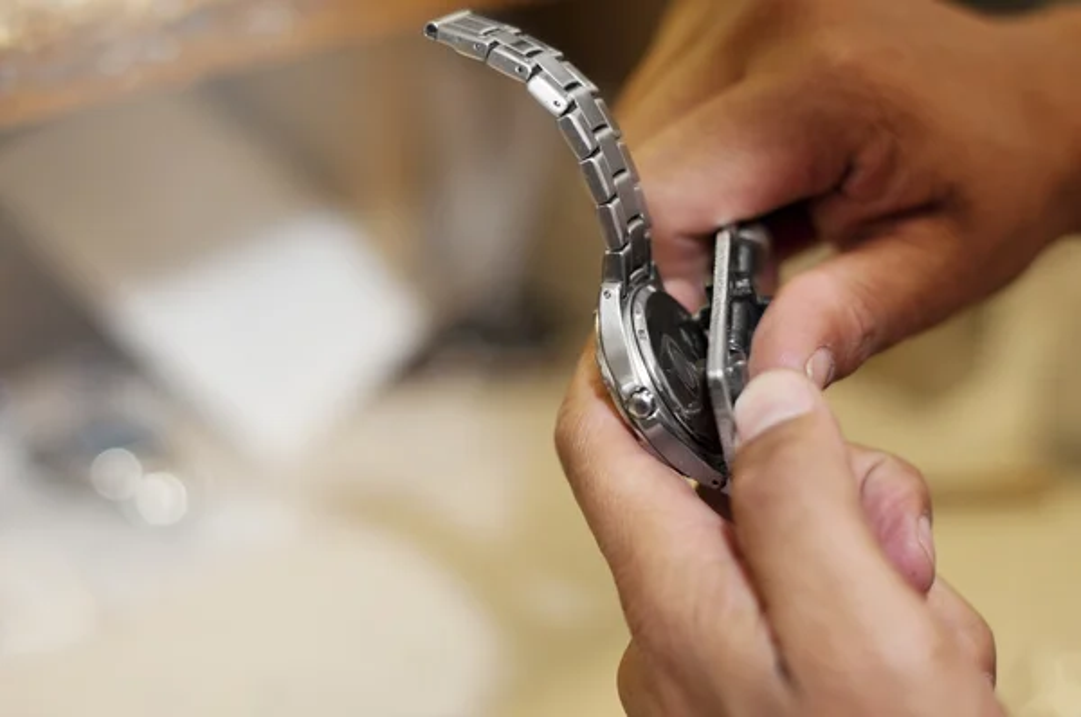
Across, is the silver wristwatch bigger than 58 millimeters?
No
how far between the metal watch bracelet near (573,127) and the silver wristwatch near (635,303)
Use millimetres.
41 millimeters
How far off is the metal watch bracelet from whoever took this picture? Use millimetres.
395 millimeters
